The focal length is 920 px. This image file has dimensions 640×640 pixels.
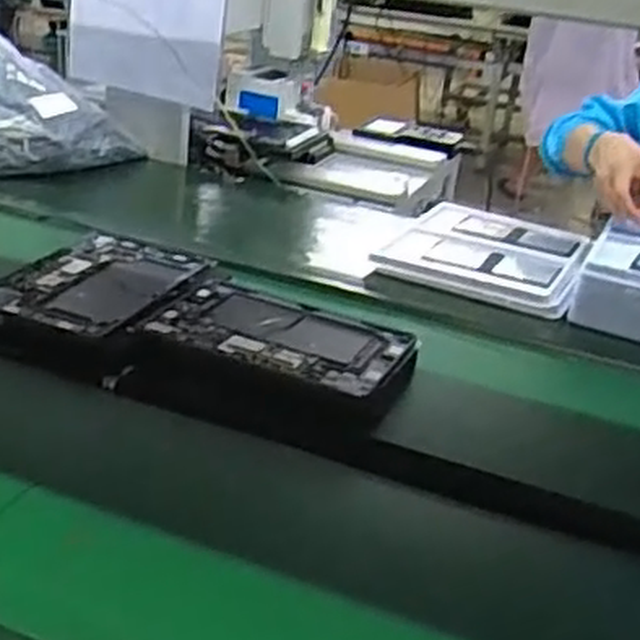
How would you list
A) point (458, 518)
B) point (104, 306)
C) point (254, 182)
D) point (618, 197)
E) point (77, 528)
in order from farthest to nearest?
1. point (254, 182)
2. point (618, 197)
3. point (104, 306)
4. point (458, 518)
5. point (77, 528)

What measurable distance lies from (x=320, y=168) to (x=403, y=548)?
1230 millimetres

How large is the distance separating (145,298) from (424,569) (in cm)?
42.2

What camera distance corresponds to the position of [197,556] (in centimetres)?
67.5

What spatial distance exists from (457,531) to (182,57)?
101.5cm

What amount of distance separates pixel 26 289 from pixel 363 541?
46.1 cm

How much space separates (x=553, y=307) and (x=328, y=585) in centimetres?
50.5

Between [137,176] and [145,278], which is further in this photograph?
[137,176]

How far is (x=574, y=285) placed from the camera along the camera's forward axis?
45.90 inches

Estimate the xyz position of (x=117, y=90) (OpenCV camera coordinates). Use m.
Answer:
(-0.358, -0.407, 1.613)

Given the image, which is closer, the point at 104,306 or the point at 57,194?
the point at 104,306

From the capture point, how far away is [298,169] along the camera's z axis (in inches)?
68.00

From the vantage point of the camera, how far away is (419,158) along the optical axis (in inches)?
77.12

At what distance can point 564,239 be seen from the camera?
1393mm

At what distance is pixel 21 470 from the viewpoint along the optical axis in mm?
1210

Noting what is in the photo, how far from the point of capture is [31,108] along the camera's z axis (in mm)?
1406

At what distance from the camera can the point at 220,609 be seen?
65.3cm

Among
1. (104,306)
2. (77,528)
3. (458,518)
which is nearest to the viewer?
(77,528)

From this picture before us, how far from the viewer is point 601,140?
1.376 m

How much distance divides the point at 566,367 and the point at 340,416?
1.251ft

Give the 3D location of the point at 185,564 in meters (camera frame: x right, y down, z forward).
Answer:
(-0.099, 0.181, 0.672)

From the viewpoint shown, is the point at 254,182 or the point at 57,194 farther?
the point at 254,182

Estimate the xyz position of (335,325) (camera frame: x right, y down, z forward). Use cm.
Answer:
(1.7, 0.6, 101.5)
